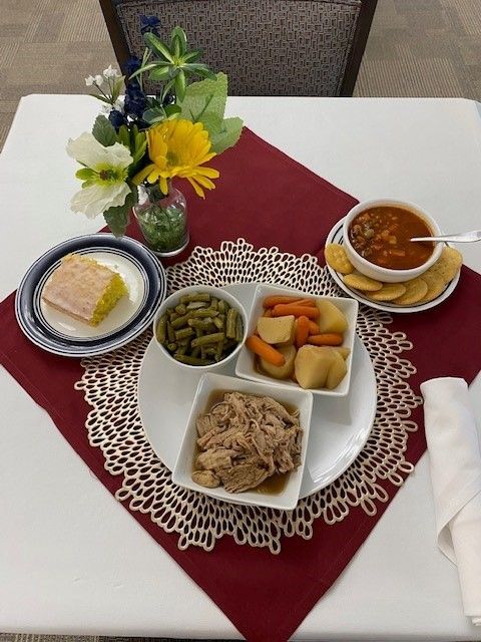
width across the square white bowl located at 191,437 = 14.6 cm.
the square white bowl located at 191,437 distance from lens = 77.0 cm.
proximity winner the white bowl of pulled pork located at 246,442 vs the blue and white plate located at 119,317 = The white bowl of pulled pork.
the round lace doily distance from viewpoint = 75.4 cm.
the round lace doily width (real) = 35.5 cm.
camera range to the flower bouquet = 76.3 cm.
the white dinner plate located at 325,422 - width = 26.0 cm.
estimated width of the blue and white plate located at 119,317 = 18.5 cm.
